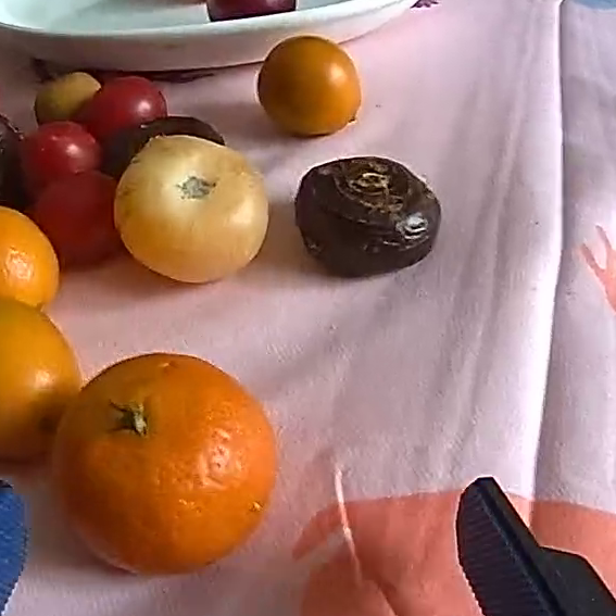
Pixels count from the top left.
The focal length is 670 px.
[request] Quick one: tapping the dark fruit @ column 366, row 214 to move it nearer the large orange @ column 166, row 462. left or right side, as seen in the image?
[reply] Right.
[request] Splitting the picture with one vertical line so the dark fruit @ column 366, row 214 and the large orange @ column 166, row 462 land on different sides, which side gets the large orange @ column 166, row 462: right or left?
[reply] Left.
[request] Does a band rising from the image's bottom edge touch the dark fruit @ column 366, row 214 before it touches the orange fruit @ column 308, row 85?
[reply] Yes.
